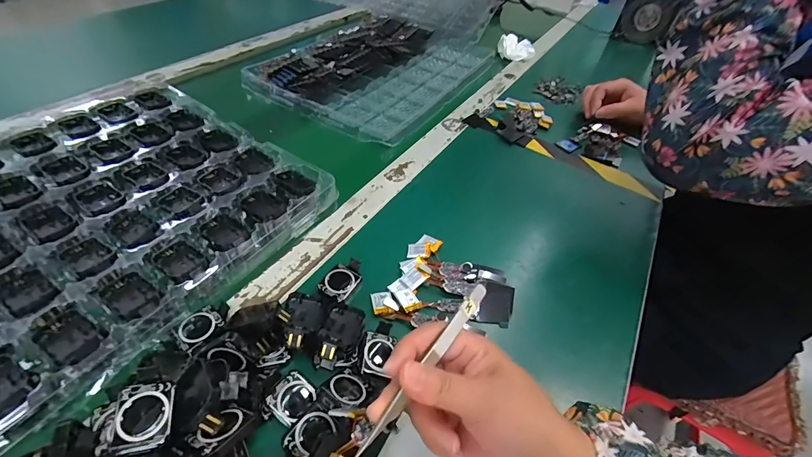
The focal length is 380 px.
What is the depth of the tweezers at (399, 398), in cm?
23.3
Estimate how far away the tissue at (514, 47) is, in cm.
83.2
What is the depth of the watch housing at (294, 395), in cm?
28.3
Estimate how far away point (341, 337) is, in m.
0.309
